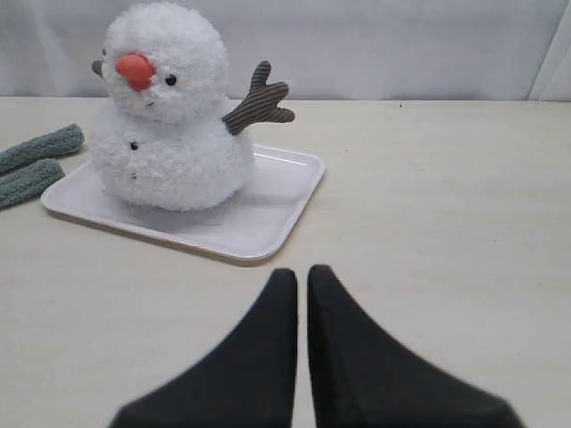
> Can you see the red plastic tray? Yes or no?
no
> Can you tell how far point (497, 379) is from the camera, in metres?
Its depth is about 0.299 m.
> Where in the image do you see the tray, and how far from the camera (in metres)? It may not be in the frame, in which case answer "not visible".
(277, 191), 0.479 m
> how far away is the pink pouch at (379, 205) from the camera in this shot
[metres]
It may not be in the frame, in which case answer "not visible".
not visible
